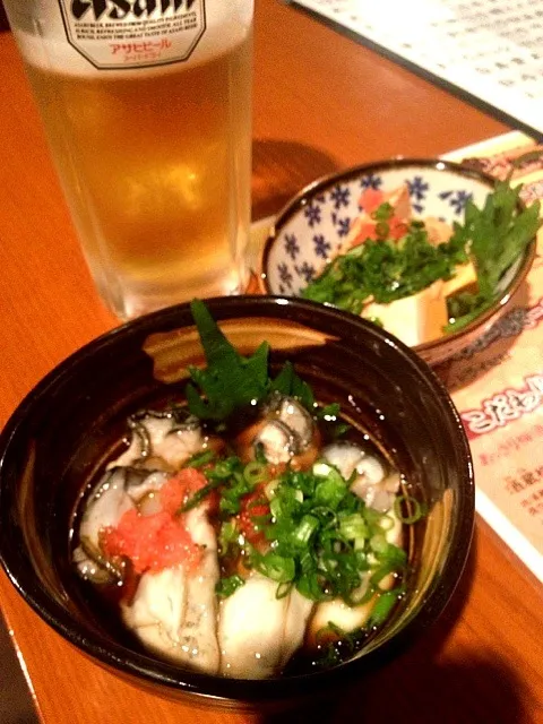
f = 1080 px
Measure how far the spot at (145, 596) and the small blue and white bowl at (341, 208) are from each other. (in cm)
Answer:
about 19.9 cm
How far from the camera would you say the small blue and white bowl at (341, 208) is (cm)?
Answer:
about 46.9 cm
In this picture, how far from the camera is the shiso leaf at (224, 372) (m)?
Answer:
about 0.379 m
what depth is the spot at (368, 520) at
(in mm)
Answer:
about 360 mm
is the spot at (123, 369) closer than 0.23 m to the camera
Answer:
no
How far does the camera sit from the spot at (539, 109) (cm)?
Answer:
about 54.8 cm
